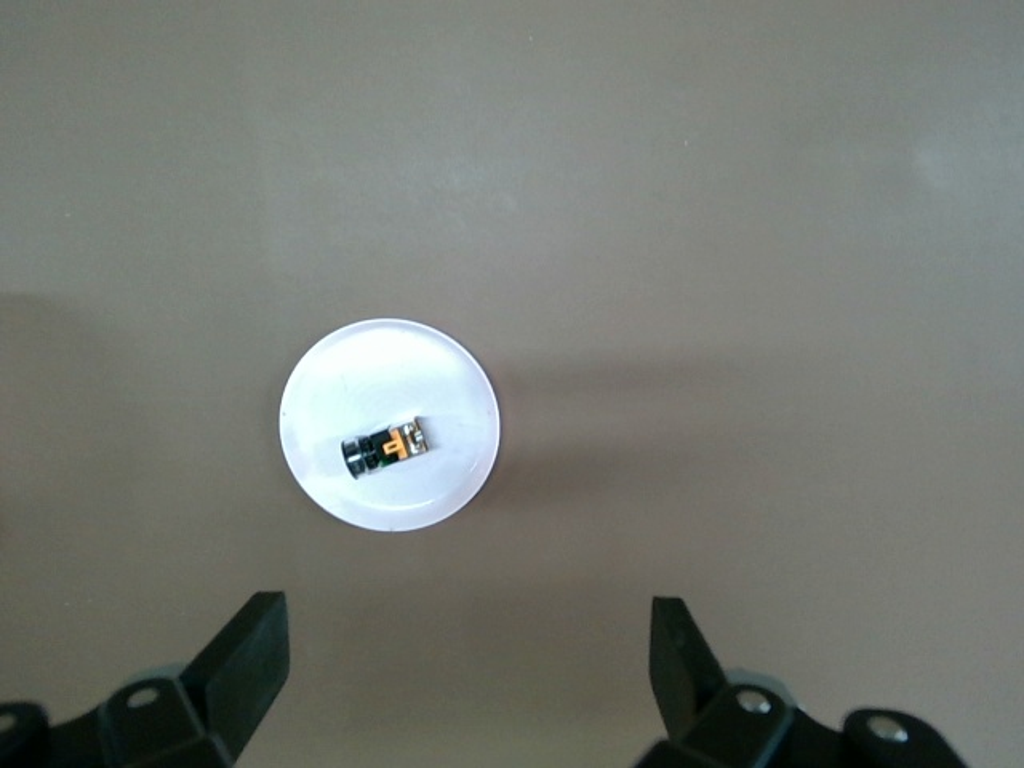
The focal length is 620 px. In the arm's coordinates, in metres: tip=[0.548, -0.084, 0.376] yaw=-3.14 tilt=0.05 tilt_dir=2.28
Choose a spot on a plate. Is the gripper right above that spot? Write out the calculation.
Plate: pixel (372, 376)
Going straight down, the gripper lands at: (484, 390)
Offset right in the image ≈ -0.097 m
Offset up in the image ≈ 0.011 m
Image right, in the arm's axes = (cos(yaw), sin(yaw)) = (cos(-3.14), sin(-3.14)) = (-1.000, -0.002)
Image up, in the arm's axes = (-sin(yaw), cos(yaw)) = (0.002, -1.000)
Move = offset right × image right + offset up × image up = -0.097 × (-1.000, -0.002) + 0.011 × (0.002, -1.000) = (0.097, -0.011) m
Goal = tip + move = (0.548, -0.084) + (0.097, -0.011) = (0.645, -0.095) m
Length of the move = √(0.097² + (-0.011)²) = 0.098 m
Lined up (within 0.02 m)? 0.098 ≥ 0.02, so no
